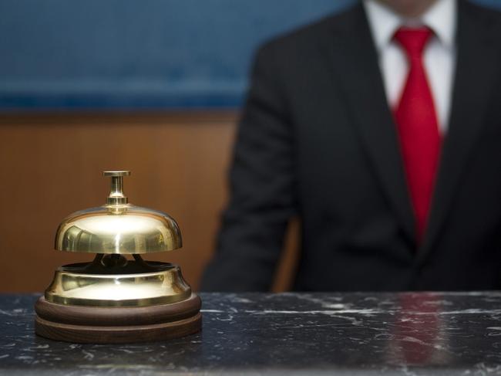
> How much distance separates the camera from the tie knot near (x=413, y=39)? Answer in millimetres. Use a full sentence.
The distance from the camera to the tie knot near (x=413, y=39) is 1719 mm.
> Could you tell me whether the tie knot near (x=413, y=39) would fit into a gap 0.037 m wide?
No
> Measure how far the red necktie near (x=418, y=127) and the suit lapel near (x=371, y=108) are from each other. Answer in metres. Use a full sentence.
distance from the red necktie near (x=418, y=127) to the suit lapel near (x=371, y=108) is roughly 0.071 m
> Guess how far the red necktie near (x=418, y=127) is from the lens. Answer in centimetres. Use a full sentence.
From where the picture was taken, the red necktie near (x=418, y=127) is about 169.4 cm away.
